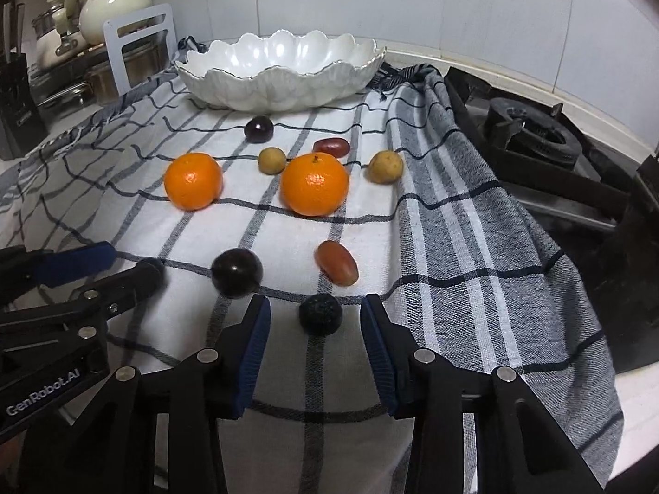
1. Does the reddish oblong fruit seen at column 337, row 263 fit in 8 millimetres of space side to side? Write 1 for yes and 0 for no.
0
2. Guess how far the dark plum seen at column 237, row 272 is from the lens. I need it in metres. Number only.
0.141
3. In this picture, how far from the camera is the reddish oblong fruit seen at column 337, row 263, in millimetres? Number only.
155
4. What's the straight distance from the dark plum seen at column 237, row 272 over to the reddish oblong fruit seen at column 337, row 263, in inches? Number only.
2.1
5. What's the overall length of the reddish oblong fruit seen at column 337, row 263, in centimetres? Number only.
3.0
